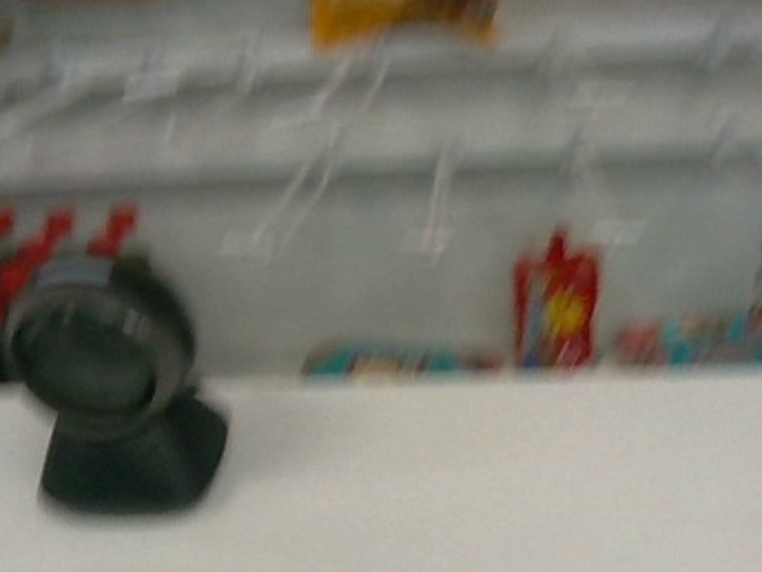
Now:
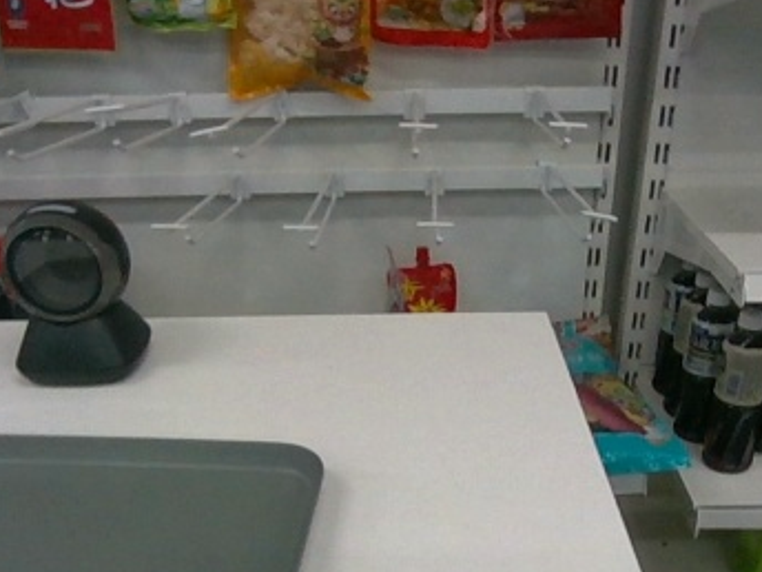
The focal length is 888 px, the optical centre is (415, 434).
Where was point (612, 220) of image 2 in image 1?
out of view
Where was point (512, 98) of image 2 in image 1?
[685, 37]
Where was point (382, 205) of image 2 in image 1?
[505, 178]
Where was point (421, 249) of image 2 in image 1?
[557, 236]
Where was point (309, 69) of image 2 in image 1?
[416, 6]
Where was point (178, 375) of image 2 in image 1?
[274, 498]
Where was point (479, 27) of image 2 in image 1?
out of view
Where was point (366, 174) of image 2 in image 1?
[487, 140]
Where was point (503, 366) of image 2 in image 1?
[755, 478]
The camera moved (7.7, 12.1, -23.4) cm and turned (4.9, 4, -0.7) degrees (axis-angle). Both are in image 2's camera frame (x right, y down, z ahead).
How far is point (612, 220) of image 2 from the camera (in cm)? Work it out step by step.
In image 1: out of view, so can't triangulate
Estimated depth ≈ 122.4 cm
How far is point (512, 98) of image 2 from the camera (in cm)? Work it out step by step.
In image 1: (685, 37)
Lens distortion: small
With the camera's turn undone = (685, 37) rotated by (-4.9, -4, 0.7) degrees = (615, 134)
Parallax in x = 615 − 512 = 103 px
Pixels from centre = 615 − 415 = 200 px
Depth = (focal length × move right − pixels from centre × move ahead) ÷ parallax = (888 × 7.7 − 200 × (-23.4)) ÷ 103 = (6837.6 − (-4680)) ÷ 103 = 11517.6 ÷ 103 = 111.8 cm
